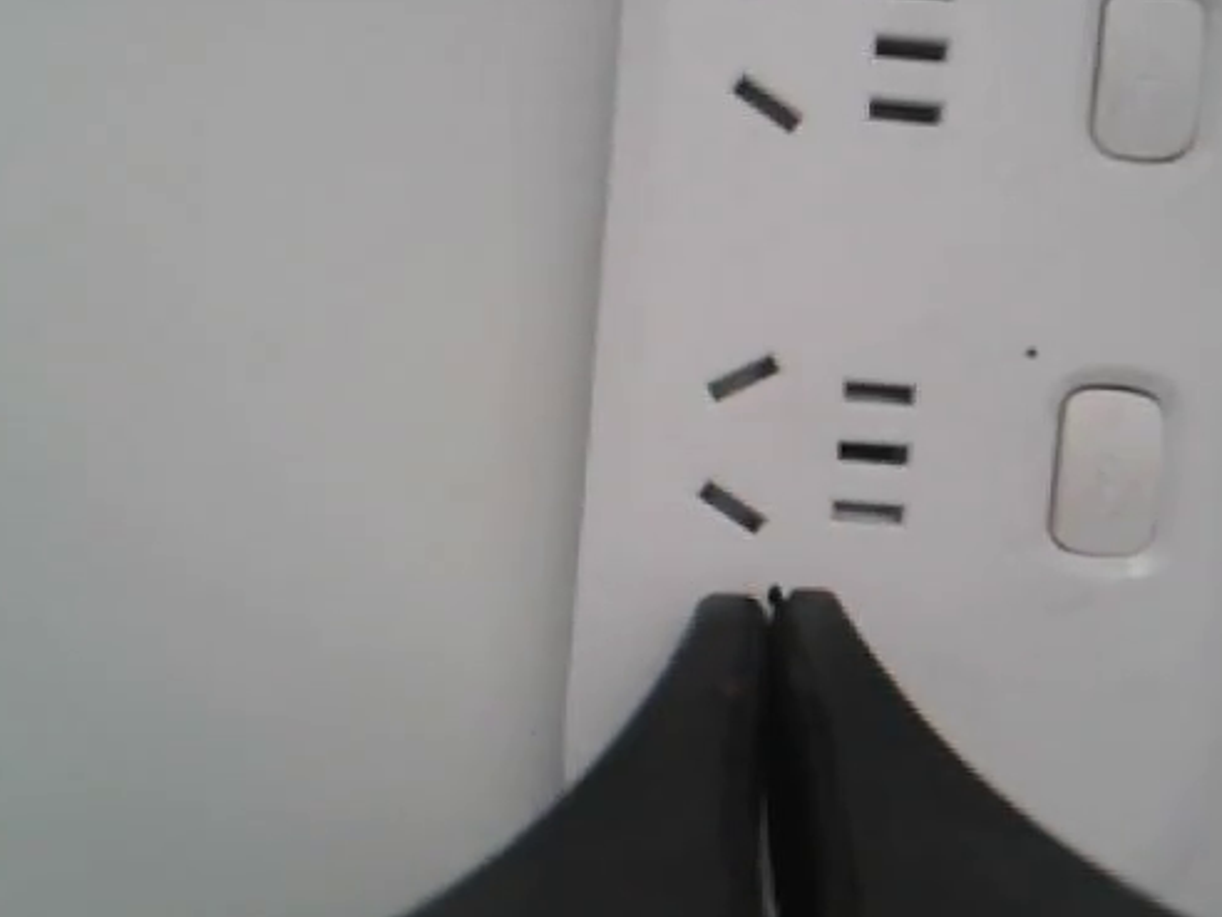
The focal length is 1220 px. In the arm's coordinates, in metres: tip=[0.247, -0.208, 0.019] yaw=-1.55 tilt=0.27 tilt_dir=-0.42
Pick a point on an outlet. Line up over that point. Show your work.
Outlet: pixel (947, 115)
Spot straight below the gripper: (738, 624)
Gap right in the image ≈ 0.020 m
Gap up in the image ≈ 0.061 m
Image right, in the arm's axes = (cos(yaw), sin(yaw)) = (cos(-1.55), sin(-1.55)) = (0.021, -1.000)
Image up, in the arm's axes = (-sin(yaw), cos(yaw)) = (1.000, 0.021)
Move = gap right × image right + gap up × image up = 0.020 × (0.021, -1.000) + 0.061 × (1.000, 0.021) = (0.061, -0.019) m
New position = tip + move = (0.247, -0.208) + (0.061, -0.019) = (0.308, -0.227) m
Length of the move = √(0.061² + (-0.019)²) = 0.064 m
Lined up before the move (within 0.02 m)? 0.064 ≥ 0.02, so no
